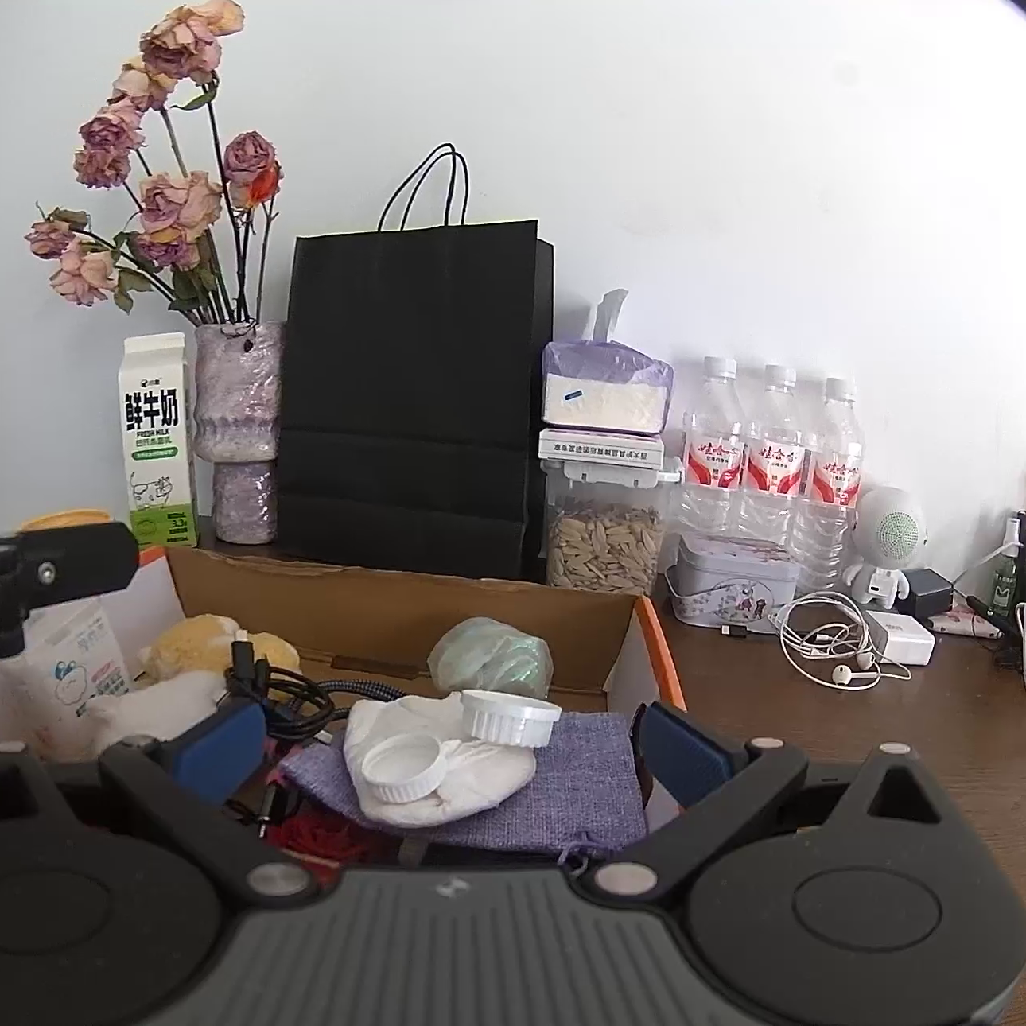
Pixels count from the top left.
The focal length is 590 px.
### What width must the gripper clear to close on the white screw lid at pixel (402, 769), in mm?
29

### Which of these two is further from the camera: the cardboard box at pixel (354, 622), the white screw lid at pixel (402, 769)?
cardboard box

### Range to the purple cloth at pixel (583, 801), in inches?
8.3

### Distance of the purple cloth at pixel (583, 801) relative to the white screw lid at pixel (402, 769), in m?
0.072

